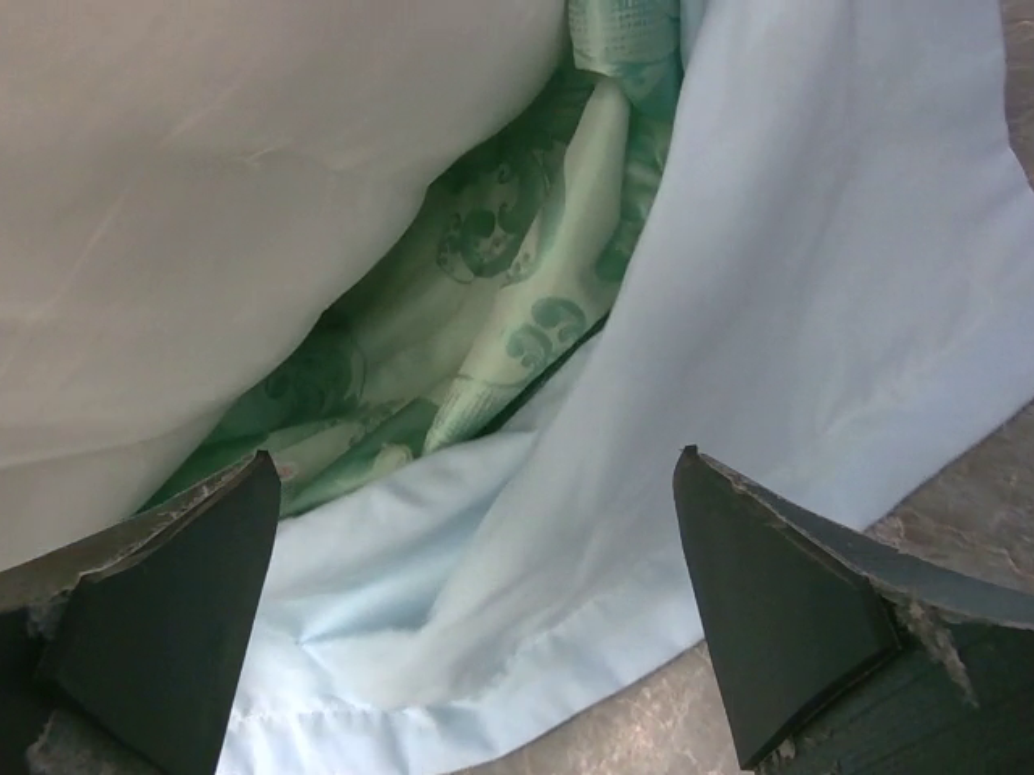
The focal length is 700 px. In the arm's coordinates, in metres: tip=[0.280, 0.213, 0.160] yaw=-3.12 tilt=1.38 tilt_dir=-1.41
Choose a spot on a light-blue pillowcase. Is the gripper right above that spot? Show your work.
Light-blue pillowcase: pixel (837, 275)
Going straight down, the gripper lands at: (708, 574)
Error right in the image ≈ 0.068 m
Error up in the image ≈ 0.092 m
Image right, in the arm's axes = (cos(yaw), sin(yaw)) = (cos(-3.12), sin(-3.12)) = (-1.000, -0.022)
Image up, in the arm's axes = (-sin(yaw), cos(yaw)) = (0.022, -1.000)
Move = error right * image right + error up * image up = 0.068 * (-1.000, -0.022) + 0.092 * (0.022, -1.000) = (-0.066, -0.093) m
New position = tip + move = (0.280, 0.213) + (-0.066, -0.093) = (0.214, 0.120) m
Distance to move = sqrt((-0.066)^2 + (-0.093)^2) = 0.114 m
Lined up (within 0.02 m)? 0.114 >= 0.02, so no
